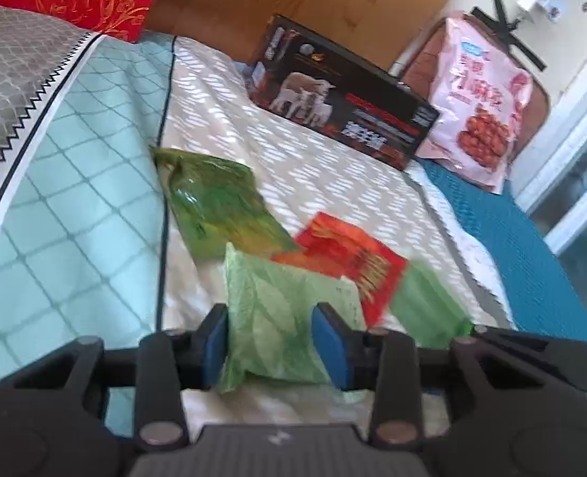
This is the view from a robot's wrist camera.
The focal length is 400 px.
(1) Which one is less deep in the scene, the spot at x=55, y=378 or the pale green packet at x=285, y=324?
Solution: the spot at x=55, y=378
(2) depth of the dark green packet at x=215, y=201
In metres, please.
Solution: about 0.210m
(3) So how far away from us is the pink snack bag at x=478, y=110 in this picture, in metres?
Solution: about 0.511m
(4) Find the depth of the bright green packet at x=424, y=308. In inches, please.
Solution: about 9.3in
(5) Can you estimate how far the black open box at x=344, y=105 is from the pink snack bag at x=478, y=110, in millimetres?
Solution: about 255mm
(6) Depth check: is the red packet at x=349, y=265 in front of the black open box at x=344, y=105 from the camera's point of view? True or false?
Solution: true
